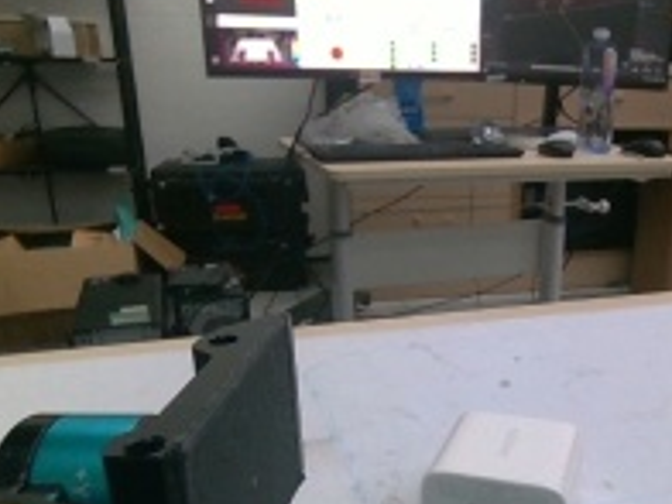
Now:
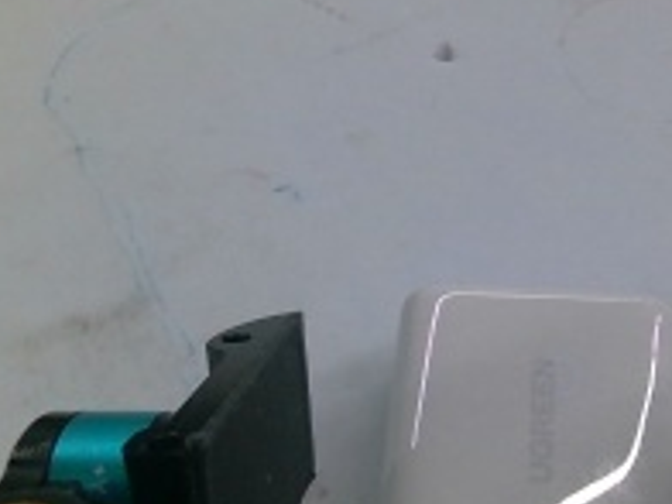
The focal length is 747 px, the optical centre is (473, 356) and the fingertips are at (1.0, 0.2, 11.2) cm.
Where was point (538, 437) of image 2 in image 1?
[505, 447]
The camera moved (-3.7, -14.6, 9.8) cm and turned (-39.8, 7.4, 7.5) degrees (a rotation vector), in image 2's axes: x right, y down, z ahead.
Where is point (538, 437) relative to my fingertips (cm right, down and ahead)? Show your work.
Match in image 1: (505, 447)
Lens distortion: small
With the camera's turn undone = (505, 447) rotated by (39.8, -7.4, -7.5) degrees = (375, -125)
Parallax in y = -125 − 437 = -562 px
Pixels from centre = -125 − 356 = -481 px
Depth = (focal length × move down − pixels from centre × move ahead) ÷ parallax = (747 × (-14.6) − (-481) × 9.8) ÷ (-562) = (-10906.2 − (-4713.8)) ÷ (-562) = -6192.4 ÷ (-562) = 11.0 cm
Right of the camera = (x − centre x) × depth ÷ focal length = (538 − 473) × 11.0 ÷ 747 = 1.0 cm
Down from the camera = (y − centre y) × depth ÷ focal length = (437 − 356) × 11.0 ÷ 747 = 1.2 cm
Offset = (right, down, depth) − fingertips = (1.0, 1.2, 11.0) − (1.0, 0.2, 11.2) = (0.0, 1.0, -0.2) cm
Between the fingers? yes
